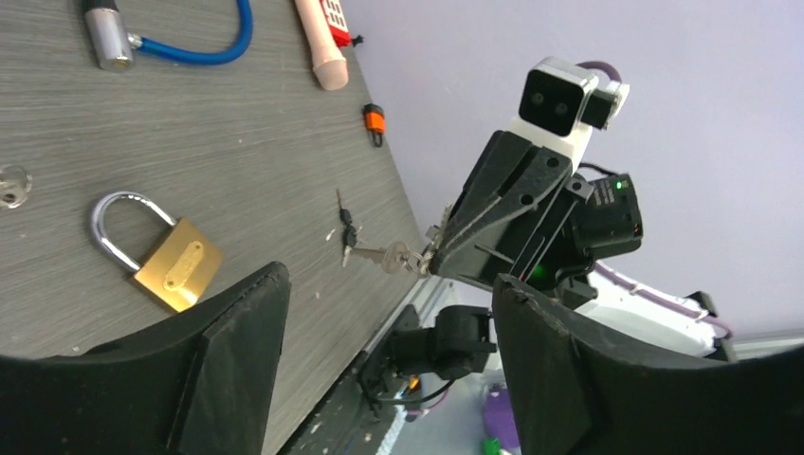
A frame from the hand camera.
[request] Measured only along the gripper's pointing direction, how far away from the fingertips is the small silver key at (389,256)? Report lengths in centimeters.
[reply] 5.5 cm.
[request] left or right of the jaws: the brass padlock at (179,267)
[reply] left
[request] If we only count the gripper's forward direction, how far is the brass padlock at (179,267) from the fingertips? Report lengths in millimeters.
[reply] Roughly 103 mm.
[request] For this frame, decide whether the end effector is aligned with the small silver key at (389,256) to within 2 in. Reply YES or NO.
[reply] NO
